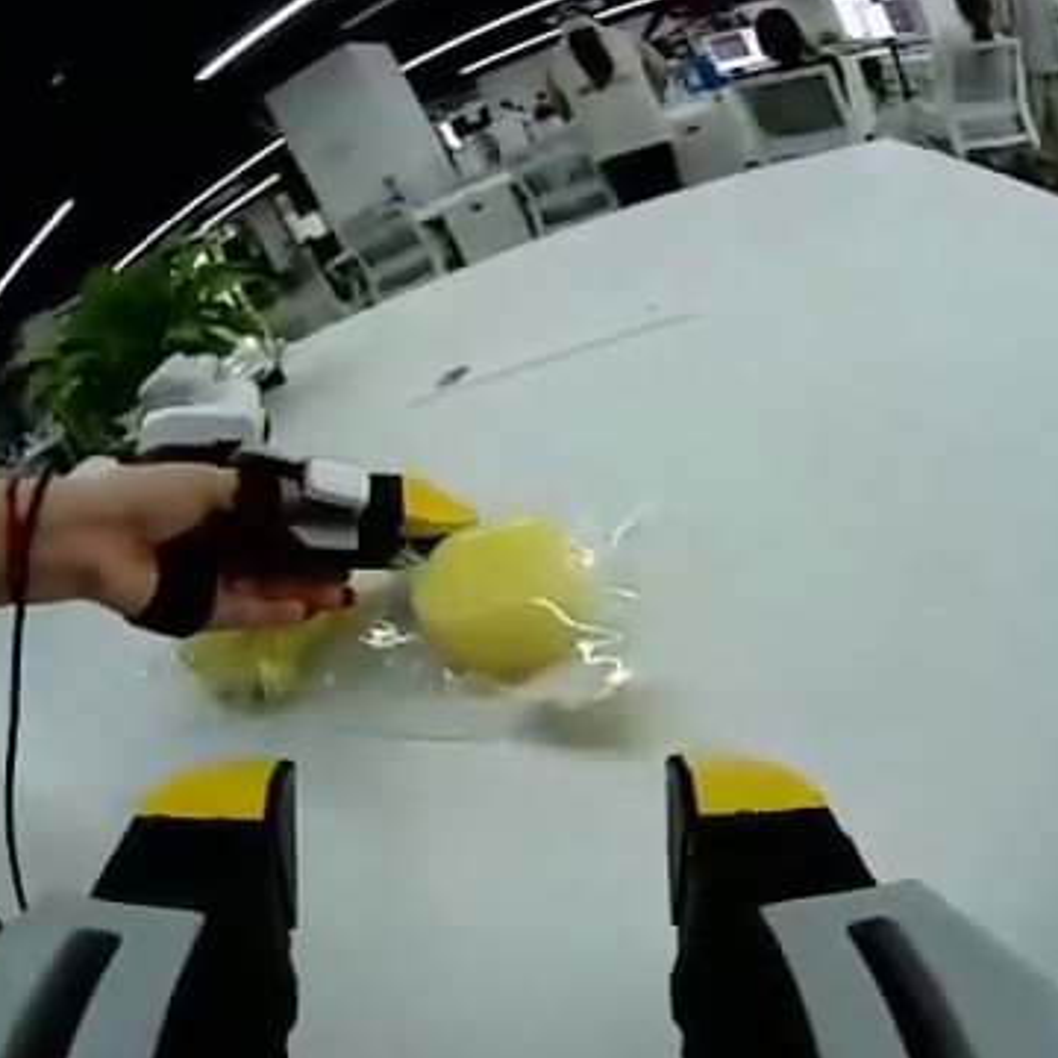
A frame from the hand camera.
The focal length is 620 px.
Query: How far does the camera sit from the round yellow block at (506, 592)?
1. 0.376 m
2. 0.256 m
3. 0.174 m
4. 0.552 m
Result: 2
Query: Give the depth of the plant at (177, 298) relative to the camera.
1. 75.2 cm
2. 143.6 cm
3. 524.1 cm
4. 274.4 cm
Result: 1
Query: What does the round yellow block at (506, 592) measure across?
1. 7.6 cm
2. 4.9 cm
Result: 1
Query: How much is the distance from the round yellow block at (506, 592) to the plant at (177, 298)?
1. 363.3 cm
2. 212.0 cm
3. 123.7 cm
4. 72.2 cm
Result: 4
